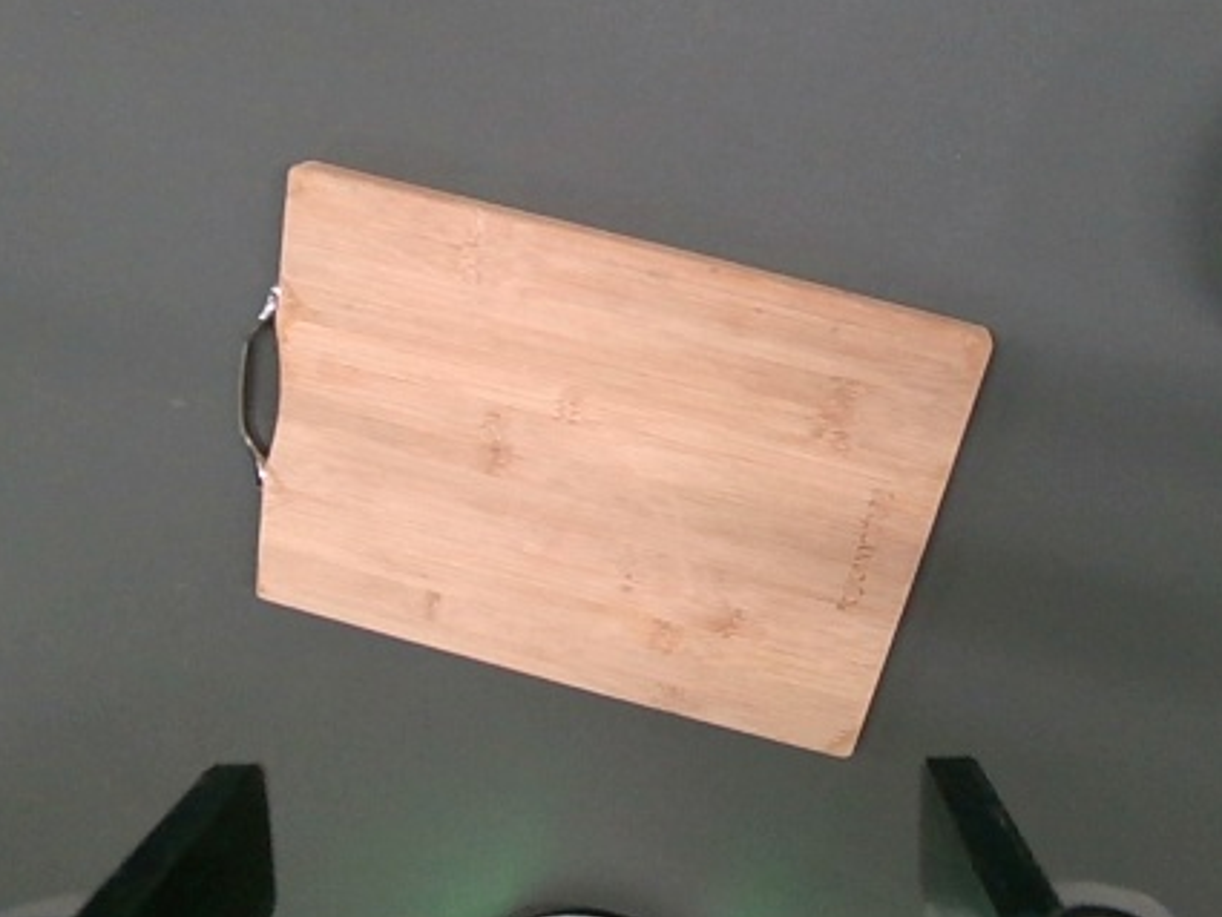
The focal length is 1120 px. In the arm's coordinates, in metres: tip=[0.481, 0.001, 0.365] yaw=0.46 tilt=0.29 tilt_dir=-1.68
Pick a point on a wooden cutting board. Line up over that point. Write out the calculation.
Wooden cutting board: pixel (587, 458)
Where the gripper would land: (772, 289)
Gap right in the image ≈ -0.088 m
Gap up in the image ≈ -0.086 m
Image right, in the arm's axes = (cos(yaw), sin(yaw)) = (cos(0.46), sin(0.46)) = (0.896, 0.444)
Image up, in the arm's axes = (-sin(yaw), cos(yaw)) = (-0.444, 0.896)
Move = gap right × image right + gap up × image up = -0.088 × (0.896, 0.444) + (-0.086) × (-0.444, 0.896) = (-0.041, -0.116) m
New position = tip + move = (0.481, 0.001) + (-0.041, -0.116) = (0.440, -0.115) m
Distance to move = √((-0.041)² + (-0.116)²) = 0.123 m
Lined up already (within 0.02 m)? 0.123 ≥ 0.02, so no
